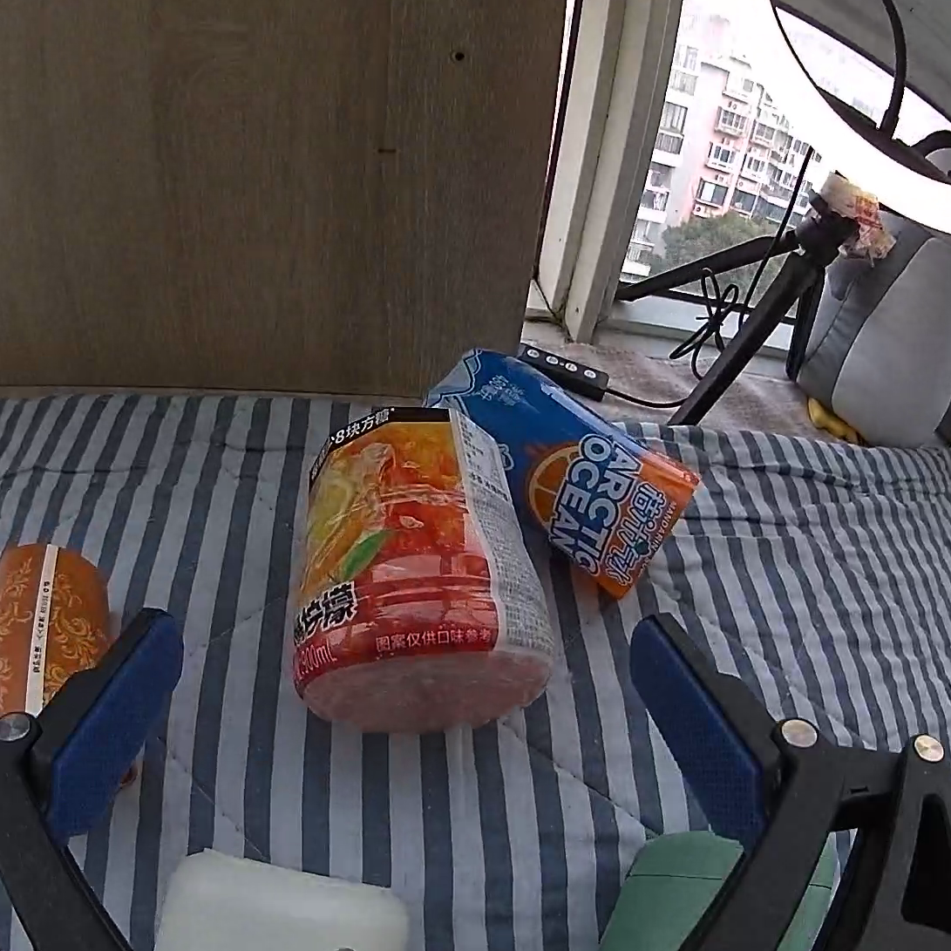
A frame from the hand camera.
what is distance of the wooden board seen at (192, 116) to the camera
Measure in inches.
I'd estimate 9 inches.
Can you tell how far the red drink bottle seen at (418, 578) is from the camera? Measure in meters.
0.15 meters from the camera.
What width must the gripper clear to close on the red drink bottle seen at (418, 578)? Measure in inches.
Around 3 inches across.
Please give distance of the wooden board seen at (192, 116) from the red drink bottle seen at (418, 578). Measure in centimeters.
About 26 centimeters apart.
